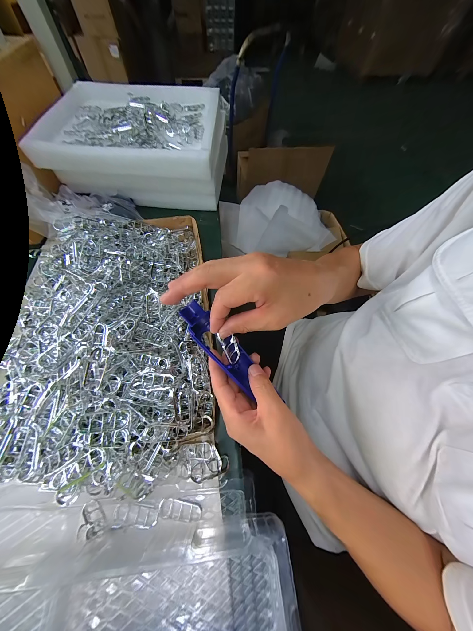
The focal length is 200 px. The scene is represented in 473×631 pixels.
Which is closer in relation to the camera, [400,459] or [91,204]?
[400,459]

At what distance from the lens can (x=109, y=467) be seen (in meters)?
0.22

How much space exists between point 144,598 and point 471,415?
35.5 centimetres

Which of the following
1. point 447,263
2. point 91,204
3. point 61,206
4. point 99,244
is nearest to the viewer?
point 447,263

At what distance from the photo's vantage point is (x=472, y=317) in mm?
190

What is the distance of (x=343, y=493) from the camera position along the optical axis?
0.23 metres

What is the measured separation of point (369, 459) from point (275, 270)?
274 millimetres

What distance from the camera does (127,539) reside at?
0.22 metres

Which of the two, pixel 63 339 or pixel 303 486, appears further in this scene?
pixel 63 339

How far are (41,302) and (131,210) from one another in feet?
0.95

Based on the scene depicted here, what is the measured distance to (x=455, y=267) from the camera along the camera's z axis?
7.55 inches

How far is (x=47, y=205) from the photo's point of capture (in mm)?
405

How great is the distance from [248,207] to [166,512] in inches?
47.28

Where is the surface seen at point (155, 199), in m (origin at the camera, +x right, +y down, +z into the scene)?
(-0.200, -0.287, 0.502)

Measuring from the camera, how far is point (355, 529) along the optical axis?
8.71 inches

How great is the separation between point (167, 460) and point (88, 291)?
0.26 meters

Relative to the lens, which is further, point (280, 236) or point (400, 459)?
point (280, 236)

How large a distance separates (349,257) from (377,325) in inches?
4.77

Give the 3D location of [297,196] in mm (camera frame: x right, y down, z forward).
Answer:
(331, -646, 1104)

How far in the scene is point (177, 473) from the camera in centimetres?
26.3

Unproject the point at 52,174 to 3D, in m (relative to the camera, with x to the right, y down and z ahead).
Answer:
(-0.406, -0.311, 0.450)

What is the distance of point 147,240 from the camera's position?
0.41 meters

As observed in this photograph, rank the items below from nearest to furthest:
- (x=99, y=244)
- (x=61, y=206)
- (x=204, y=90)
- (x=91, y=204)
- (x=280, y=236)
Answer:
(x=99, y=244) → (x=61, y=206) → (x=91, y=204) → (x=204, y=90) → (x=280, y=236)
